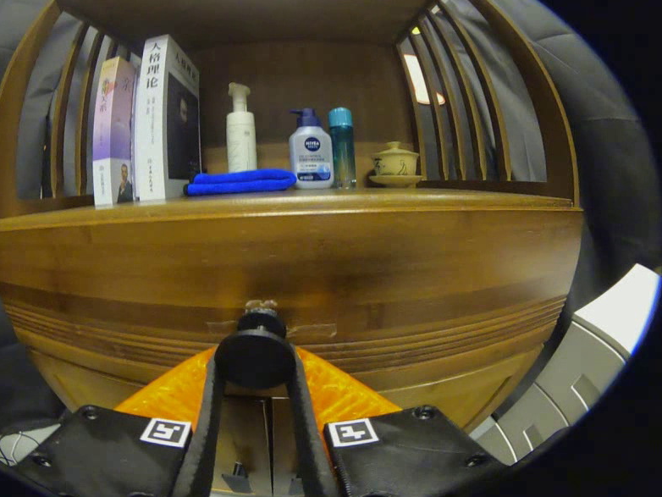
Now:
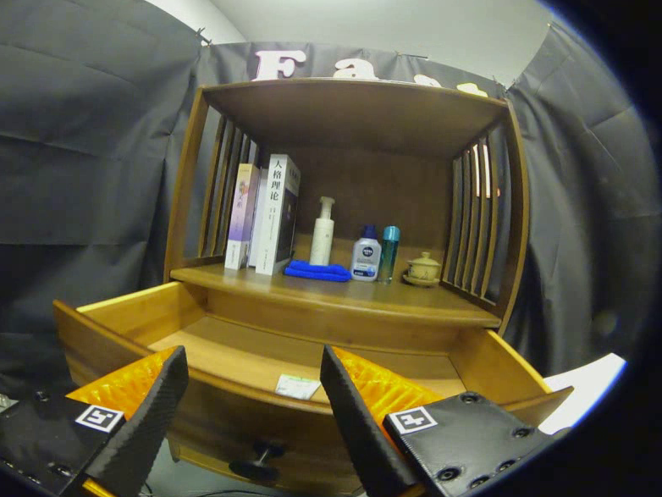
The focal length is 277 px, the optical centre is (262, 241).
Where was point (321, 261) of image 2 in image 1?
[244, 167]
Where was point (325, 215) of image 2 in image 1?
[239, 107]
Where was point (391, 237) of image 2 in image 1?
[341, 122]
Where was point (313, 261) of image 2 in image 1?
[233, 169]
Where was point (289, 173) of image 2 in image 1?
[174, 59]
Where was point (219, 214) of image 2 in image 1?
[82, 139]
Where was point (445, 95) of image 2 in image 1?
out of view
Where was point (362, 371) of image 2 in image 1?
on the gripper
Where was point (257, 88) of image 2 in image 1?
out of view
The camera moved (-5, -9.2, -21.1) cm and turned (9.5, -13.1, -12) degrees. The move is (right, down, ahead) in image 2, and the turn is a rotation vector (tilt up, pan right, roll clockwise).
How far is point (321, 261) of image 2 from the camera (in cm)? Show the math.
Match in image 1: (244, 167)
Lens distortion: too large to triangulate
Depth ≈ 60.2 cm
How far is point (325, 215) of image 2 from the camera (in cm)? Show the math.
Match in image 1: (239, 107)
Lens distortion: too large to triangulate
Depth ≈ 62.0 cm
